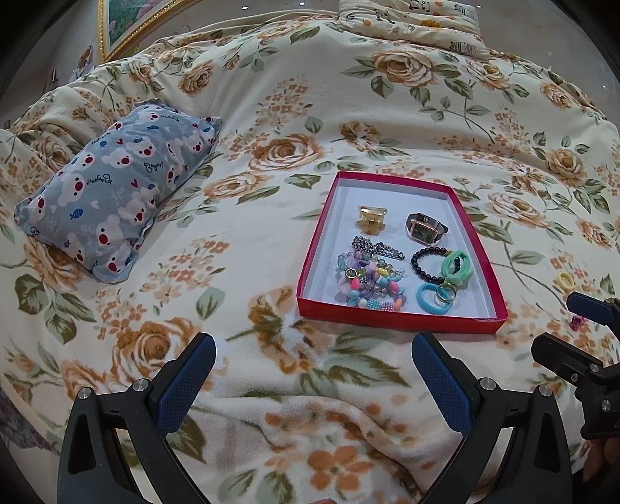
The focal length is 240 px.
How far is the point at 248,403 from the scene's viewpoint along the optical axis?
0.546 ft

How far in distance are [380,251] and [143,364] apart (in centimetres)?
33.1

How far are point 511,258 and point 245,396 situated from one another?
1.256 ft

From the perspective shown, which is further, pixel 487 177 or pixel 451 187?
pixel 487 177

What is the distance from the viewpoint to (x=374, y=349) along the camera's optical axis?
0.674 feet

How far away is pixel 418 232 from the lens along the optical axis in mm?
296

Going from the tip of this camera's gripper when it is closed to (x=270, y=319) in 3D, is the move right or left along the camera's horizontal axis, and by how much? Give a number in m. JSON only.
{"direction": "left", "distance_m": 0.044}

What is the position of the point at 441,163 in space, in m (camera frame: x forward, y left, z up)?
(0.463, -0.296, 0.238)

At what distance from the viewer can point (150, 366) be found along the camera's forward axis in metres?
0.221

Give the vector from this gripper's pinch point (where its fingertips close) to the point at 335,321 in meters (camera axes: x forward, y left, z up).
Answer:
(0.093, -0.021, -0.019)

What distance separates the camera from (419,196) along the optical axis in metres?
0.388

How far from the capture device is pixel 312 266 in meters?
0.266

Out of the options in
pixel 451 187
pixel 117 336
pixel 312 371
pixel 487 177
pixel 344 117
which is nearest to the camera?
pixel 312 371

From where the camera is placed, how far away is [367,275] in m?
0.239

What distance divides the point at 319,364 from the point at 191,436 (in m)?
0.145

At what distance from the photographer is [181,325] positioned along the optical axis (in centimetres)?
25.9

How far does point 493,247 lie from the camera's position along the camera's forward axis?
0.926 feet

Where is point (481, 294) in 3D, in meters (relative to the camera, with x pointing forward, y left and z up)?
(0.229, -0.197, -0.033)

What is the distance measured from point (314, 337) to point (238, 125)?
2.004ft

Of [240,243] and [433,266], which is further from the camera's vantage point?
[240,243]

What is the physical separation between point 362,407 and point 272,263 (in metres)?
0.198

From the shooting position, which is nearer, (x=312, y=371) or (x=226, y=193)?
(x=312, y=371)

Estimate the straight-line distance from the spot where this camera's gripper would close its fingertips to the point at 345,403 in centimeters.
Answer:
8.7

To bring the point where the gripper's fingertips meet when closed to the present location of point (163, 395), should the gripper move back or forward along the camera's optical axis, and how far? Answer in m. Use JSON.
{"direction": "back", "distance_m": 0.071}

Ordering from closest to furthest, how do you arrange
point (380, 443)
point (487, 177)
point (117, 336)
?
point (380, 443) → point (117, 336) → point (487, 177)

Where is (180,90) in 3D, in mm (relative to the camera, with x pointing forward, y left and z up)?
(537, 442, 578)

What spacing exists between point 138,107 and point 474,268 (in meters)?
0.879
